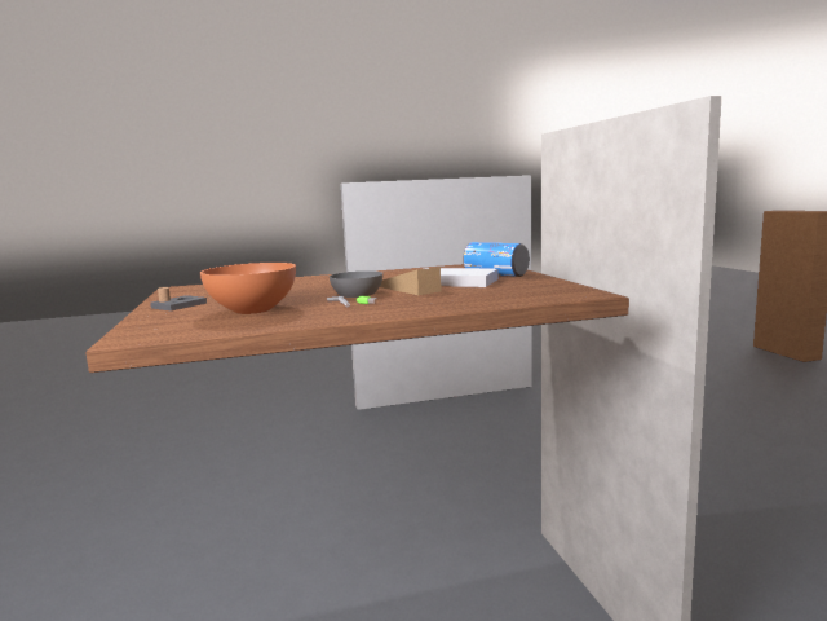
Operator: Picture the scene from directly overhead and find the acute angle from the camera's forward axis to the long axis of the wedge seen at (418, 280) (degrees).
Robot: 34 degrees
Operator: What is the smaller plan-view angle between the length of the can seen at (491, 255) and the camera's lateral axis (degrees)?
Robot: 40 degrees
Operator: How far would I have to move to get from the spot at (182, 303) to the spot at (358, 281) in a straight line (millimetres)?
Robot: 297 millimetres
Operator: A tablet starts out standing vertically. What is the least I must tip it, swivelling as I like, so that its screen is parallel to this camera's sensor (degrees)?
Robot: 12 degrees
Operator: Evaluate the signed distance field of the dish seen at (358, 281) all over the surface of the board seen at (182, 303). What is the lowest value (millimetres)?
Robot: 215 millimetres
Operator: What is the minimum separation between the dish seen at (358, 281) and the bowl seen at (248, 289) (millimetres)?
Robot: 75 millimetres
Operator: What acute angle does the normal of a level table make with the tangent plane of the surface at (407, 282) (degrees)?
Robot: 0 degrees
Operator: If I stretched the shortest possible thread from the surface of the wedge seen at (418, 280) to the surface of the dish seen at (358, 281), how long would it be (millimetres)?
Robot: 21 millimetres
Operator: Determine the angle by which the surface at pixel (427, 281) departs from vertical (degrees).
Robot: 0 degrees
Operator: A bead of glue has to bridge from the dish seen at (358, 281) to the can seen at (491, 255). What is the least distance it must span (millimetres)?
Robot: 215 millimetres
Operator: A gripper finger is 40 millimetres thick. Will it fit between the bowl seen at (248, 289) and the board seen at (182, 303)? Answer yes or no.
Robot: Yes
